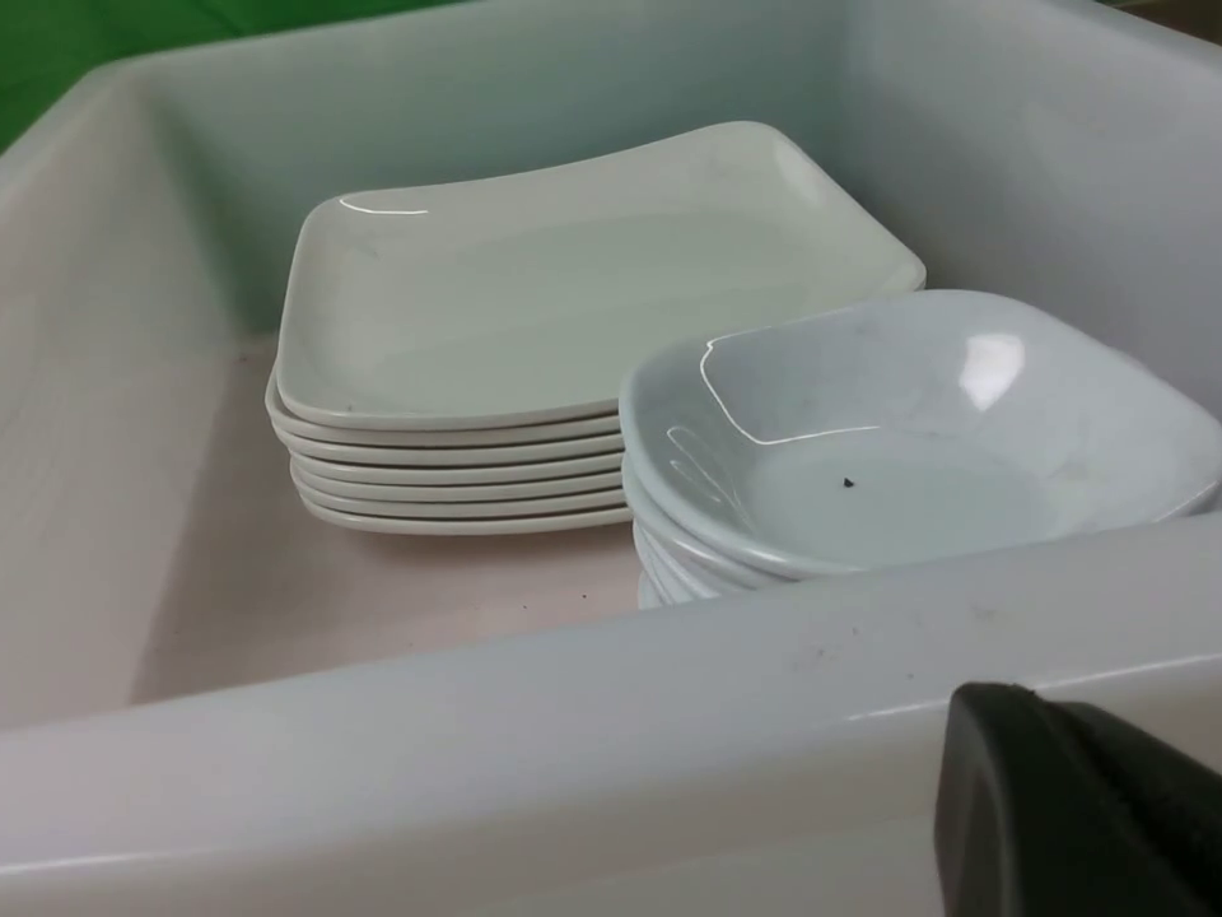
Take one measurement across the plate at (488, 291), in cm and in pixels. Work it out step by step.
Physical size ≈ 24.1 cm
Edges: (280, 341), (882, 227)
Apparent size = √((882 − 280)² + (341 − 227)²) = 613 px
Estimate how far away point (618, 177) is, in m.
0.56
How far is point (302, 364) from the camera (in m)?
0.44
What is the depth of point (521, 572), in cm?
41.1
